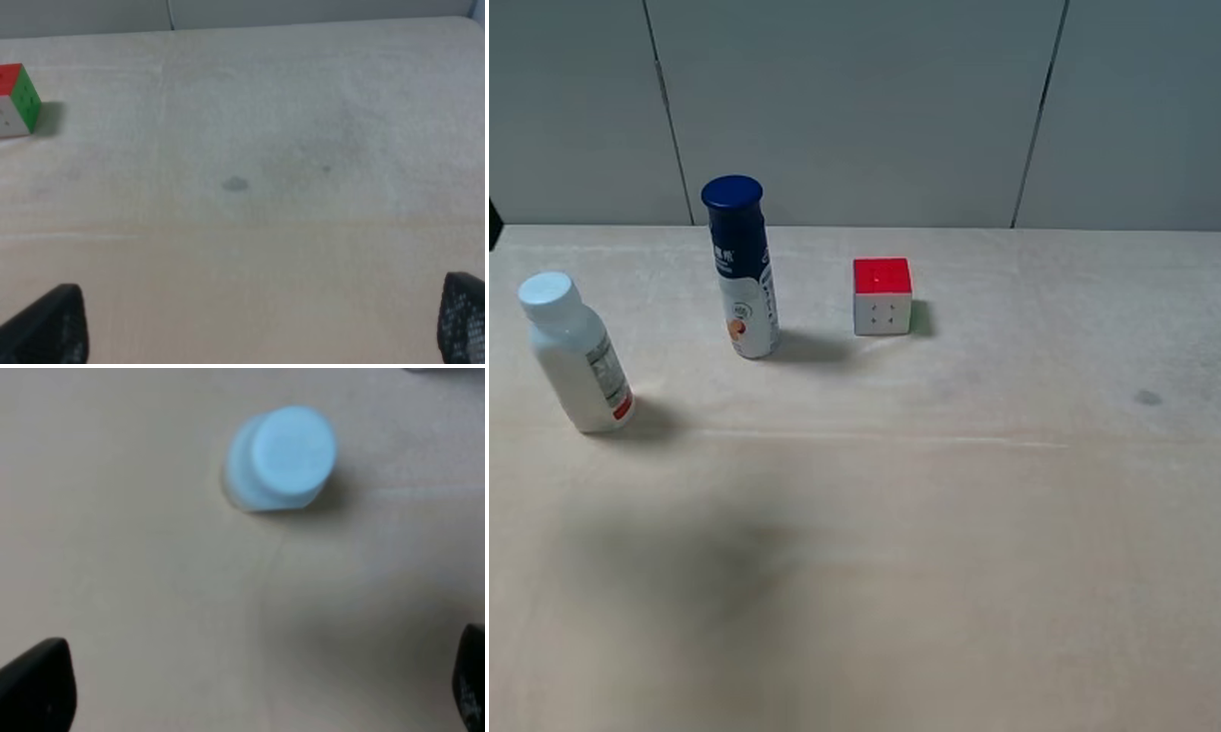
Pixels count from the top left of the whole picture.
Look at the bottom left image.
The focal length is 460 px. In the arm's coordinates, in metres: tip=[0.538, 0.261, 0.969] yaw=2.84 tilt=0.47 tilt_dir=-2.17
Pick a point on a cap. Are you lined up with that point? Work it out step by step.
Cap: pixel (292, 447)
Going straight down, the gripper lands at: (206, 604)
Gap right in the image ≈ 0.025 m
Gap up in the image ≈ 0.077 m
Image right, in the arm's axes = (cos(yaw), sin(yaw)) = (cos(2.84), sin(2.84)) = (-0.955, 0.297)
Image up, in the arm's axes = (-sin(yaw), cos(yaw)) = (-0.297, -0.955)
Move = gap right · image right + gap up · image up = 0.025 · (-0.955, 0.297) + 0.077 · (-0.297, -0.955) = (-0.047, -0.066) m
Target = tip + move = (0.538, 0.261) + (-0.047, -0.066) = (0.491, 0.195) m
Length of the move = √((-0.047)² + (-0.066)²) = 0.081 m
Lined up (within 0.02 m)? 0.081 ≥ 0.02, so no
